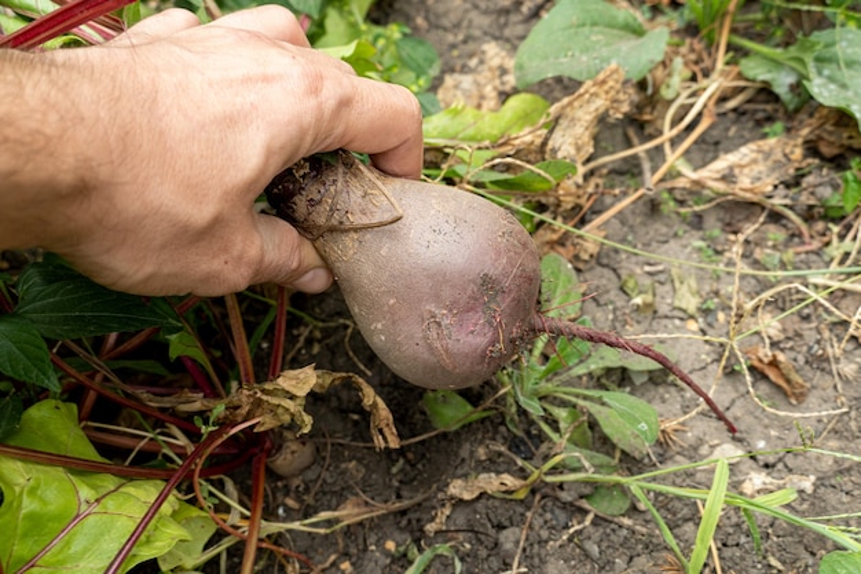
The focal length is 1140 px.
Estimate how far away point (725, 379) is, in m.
0.460
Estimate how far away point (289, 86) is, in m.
0.363
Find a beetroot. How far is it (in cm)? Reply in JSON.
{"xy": [428, 271], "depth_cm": 39.2}
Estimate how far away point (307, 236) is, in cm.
40.8
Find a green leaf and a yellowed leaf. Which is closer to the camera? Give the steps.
Green leaf: pixel (83, 304), depth ≈ 39.1 cm
Yellowed leaf: pixel (750, 168), depth ≈ 50.6 cm
Depths: 39.1 < 50.6
Closer to the camera: green leaf
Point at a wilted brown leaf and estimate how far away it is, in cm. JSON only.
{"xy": [288, 404], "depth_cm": 40.6}
